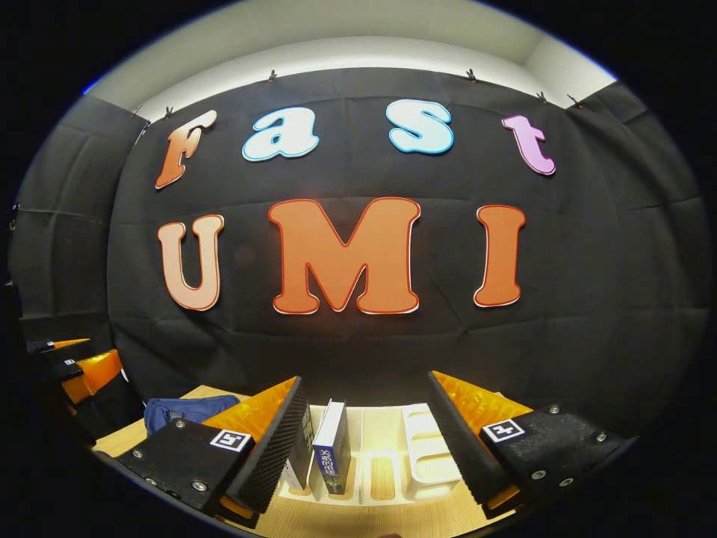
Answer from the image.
Relative to the camera, the surface at <433, 343> sits at a depth of 0.575 meters.
Depth-wise, of the surface at <276, 443> and the surface at <277, 138>, the nearer is the surface at <276, 443>.
Measured from the camera, the surface at <370, 362> is 0.588 meters away.
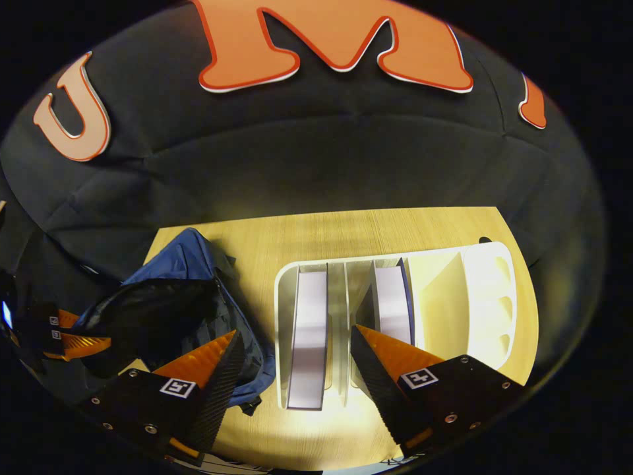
Relative to the camera, the surface at <308, 400> sits at a depth of 0.120 meters.
Depth-wise, of the surface at <211, 125> and the surface at <407, 167>, the nearer is the surface at <211, 125>.
Measured from the camera, the surface at <132, 206> is 0.353 meters away.
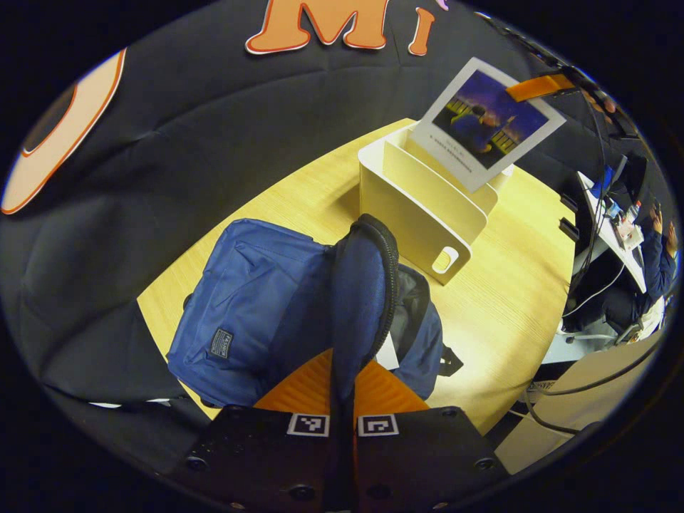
Relative to the camera, the schoolbag at pixel <258, 307> sits at a depth of 0.290 meters.
Depth-wise, of the surface at <236, 335> and the surface at <404, 179>, the nearer is the surface at <236, 335>.
Measured from the camera, the surface at <472, 400> is 0.273 meters away.
